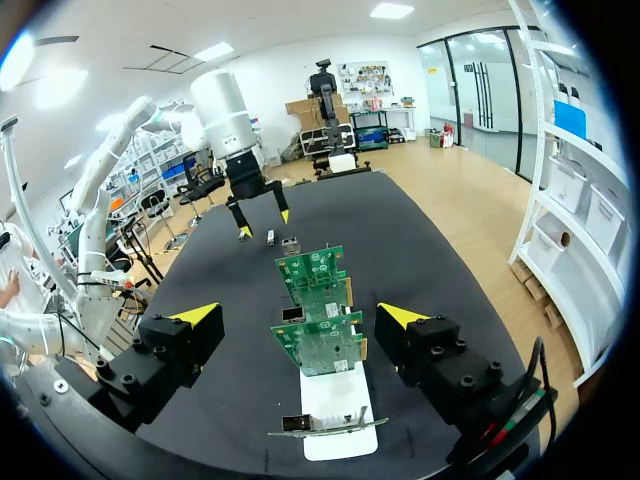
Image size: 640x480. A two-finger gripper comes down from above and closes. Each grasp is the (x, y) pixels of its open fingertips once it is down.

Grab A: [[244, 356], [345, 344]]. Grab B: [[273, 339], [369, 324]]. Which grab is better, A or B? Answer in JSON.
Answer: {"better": "B", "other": "finger_hits_object"}

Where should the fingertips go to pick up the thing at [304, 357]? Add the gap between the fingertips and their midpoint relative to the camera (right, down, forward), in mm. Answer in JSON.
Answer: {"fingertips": [[268, 341], [373, 321]], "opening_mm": 86, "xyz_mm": [10, 78, 151]}

